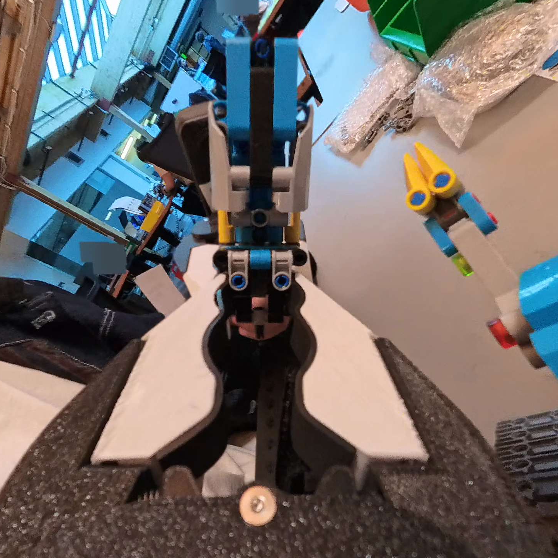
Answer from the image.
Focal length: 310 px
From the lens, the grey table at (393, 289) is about 313 mm away.
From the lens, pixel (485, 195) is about 291 mm away.
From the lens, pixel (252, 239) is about 133 mm away.
